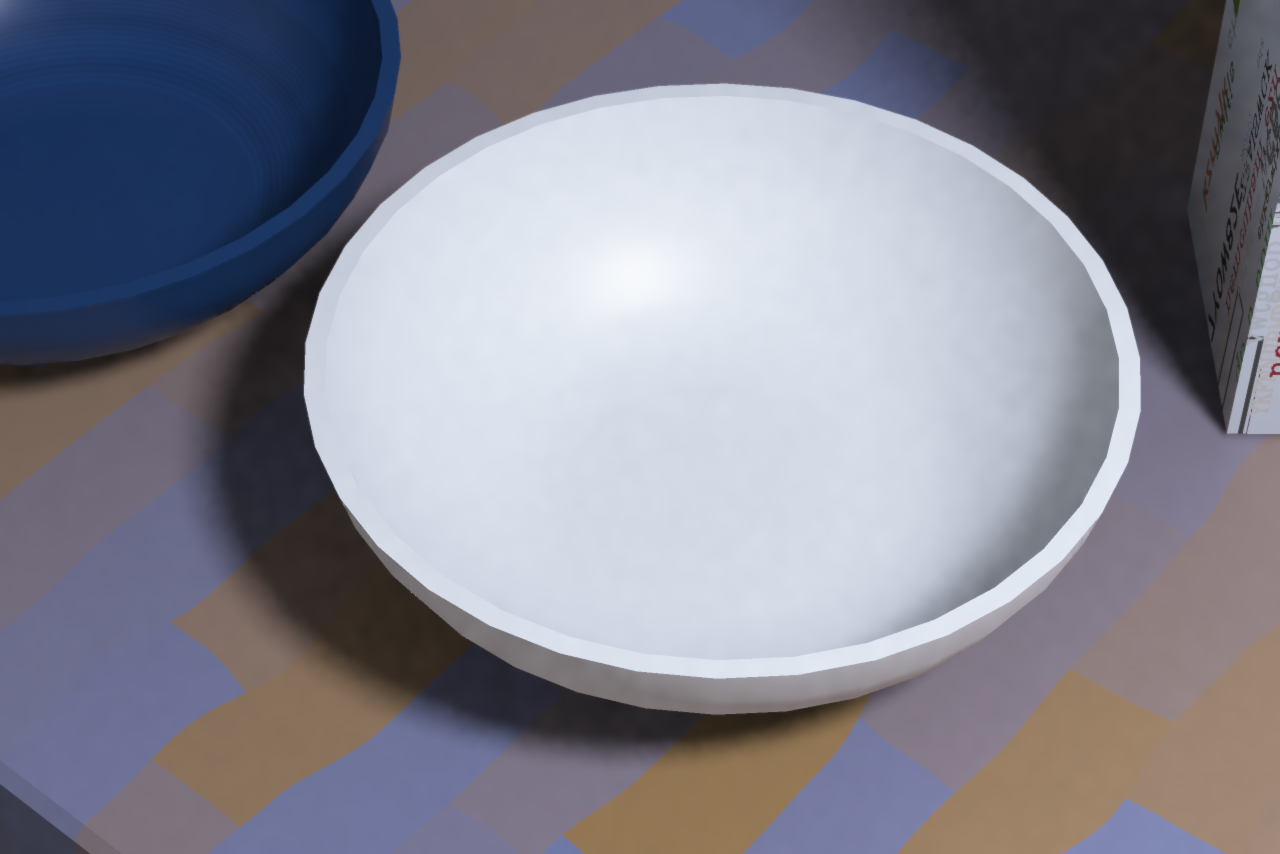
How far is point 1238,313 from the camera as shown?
42.7 centimetres

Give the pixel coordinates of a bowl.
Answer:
(722, 394)

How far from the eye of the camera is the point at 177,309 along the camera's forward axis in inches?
16.44

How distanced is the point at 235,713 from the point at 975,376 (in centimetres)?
12.3

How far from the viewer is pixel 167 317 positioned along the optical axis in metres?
0.42

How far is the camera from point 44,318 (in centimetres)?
40.9

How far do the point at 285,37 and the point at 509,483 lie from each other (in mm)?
103

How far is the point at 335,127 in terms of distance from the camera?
18.31 inches

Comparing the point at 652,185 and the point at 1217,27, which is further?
the point at 1217,27

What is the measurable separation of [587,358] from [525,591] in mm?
49

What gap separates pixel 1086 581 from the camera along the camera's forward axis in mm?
416

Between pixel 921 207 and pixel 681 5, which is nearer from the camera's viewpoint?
pixel 921 207

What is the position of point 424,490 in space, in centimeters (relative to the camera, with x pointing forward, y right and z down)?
(41.2, -3.2, 0.9)

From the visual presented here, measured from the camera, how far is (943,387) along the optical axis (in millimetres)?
431

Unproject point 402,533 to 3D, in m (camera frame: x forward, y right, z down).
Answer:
(0.397, -0.034, 0.015)

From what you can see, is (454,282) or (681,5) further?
(681,5)

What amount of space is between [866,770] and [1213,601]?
0.06 m

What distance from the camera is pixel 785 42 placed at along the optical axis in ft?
1.65
